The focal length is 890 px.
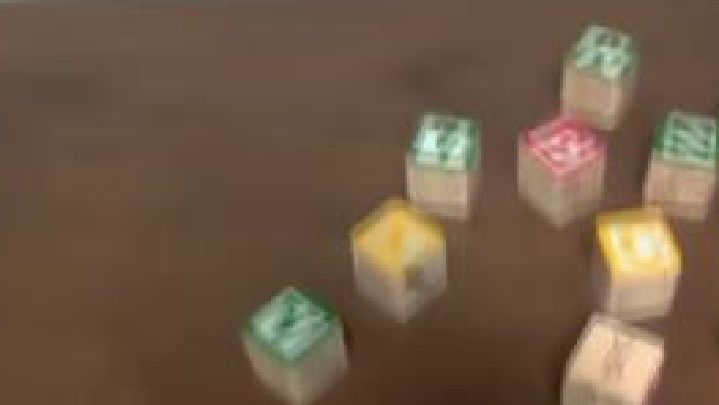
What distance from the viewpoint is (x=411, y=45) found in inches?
20.40

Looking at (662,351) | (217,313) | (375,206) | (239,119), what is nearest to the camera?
(662,351)

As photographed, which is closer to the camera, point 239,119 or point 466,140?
point 466,140

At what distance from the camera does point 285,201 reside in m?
0.446

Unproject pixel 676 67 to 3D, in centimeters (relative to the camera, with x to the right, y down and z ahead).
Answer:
(17.2, -7.2, 48.3)

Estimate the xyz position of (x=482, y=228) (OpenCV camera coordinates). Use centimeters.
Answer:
(5.8, 1.3, 42.0)

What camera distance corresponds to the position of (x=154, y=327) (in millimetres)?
401

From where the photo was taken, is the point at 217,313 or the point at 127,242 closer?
the point at 217,313

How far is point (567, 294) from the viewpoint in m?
0.390

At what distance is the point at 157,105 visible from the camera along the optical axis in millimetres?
505

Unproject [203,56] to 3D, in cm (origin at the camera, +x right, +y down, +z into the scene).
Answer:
(-8.9, -8.2, 53.1)

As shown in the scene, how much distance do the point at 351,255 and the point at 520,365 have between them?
9.7cm

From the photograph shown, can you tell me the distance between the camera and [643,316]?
37.4 centimetres

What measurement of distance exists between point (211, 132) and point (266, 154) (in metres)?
0.036

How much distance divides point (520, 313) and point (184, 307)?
0.498 ft

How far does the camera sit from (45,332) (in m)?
0.406

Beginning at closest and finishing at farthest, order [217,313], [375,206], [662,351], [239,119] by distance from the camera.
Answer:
[662,351] → [217,313] → [375,206] → [239,119]

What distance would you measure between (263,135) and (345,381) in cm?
16.1

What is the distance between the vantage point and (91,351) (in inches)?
15.58

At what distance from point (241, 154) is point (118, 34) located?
13.8 centimetres

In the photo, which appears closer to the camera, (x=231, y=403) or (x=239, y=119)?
(x=231, y=403)

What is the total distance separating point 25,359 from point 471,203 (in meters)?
0.214

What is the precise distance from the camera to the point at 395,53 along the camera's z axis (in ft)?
1.692
